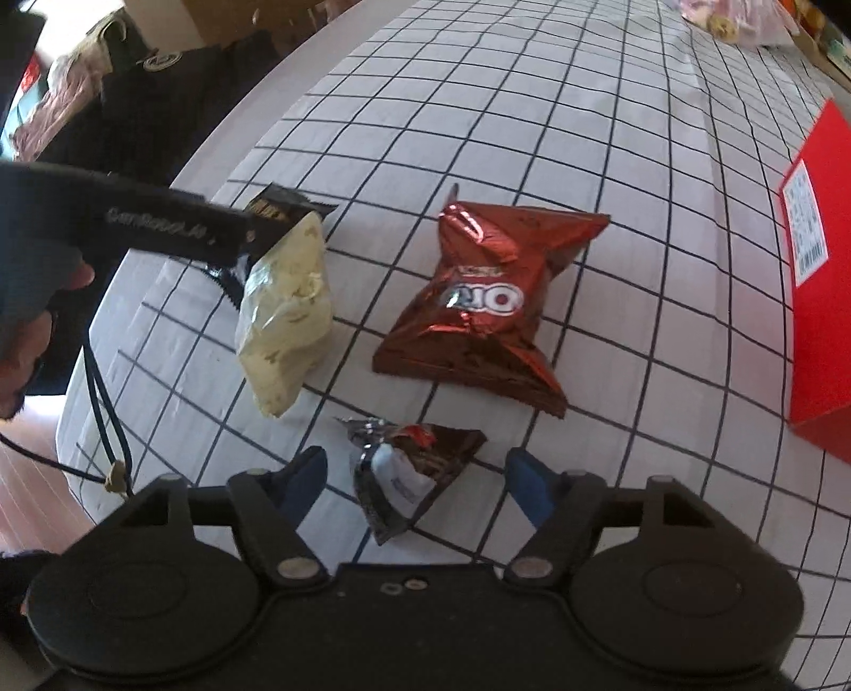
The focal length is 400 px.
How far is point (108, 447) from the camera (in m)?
0.19
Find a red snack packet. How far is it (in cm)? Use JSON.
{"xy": [468, 329], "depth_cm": 14.5}
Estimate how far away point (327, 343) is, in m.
0.19
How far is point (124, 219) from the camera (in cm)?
9.1
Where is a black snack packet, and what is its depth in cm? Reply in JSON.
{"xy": [403, 469], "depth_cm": 13.5}
